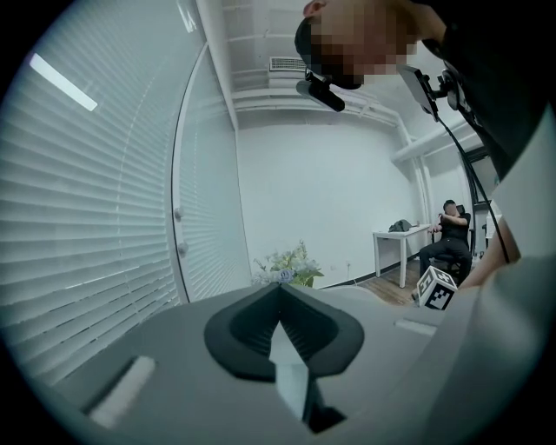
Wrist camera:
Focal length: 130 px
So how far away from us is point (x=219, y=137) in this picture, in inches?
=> Around 33.2 inches.
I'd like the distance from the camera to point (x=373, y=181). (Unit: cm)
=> Around 189.9 centimeters.
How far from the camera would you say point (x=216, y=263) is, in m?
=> Around 0.599 meters.
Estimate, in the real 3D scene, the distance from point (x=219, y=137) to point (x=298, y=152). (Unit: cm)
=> Around 125.1 centimeters.
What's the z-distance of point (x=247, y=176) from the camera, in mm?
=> Around 1650 millimeters.
